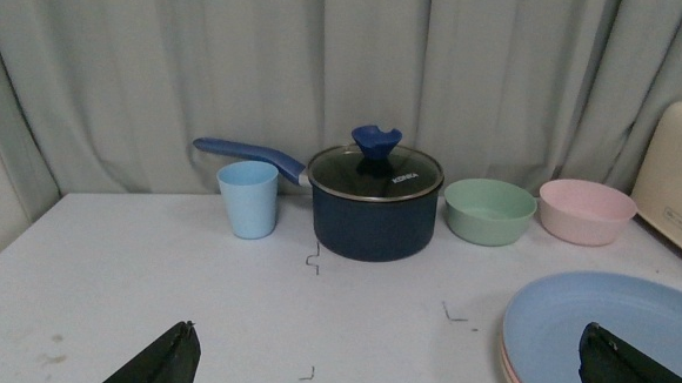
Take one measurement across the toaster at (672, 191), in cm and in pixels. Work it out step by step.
Real size ≈ 17.4 cm
Opposite edges: (672, 105), (672, 241)
Size in pixels = 241 - 105 = 136 px
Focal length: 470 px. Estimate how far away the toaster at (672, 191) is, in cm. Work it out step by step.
Distance = focal length · real size / size in pixels = 470 · 17.4 / 136 = 60.1 cm
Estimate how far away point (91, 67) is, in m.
0.60
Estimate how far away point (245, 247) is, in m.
0.60
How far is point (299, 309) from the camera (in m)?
0.50
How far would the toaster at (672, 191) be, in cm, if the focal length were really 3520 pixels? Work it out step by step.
Distance = focal length · real size / size in pixels = 3520 · 17.4 / 136 = 450.4 cm
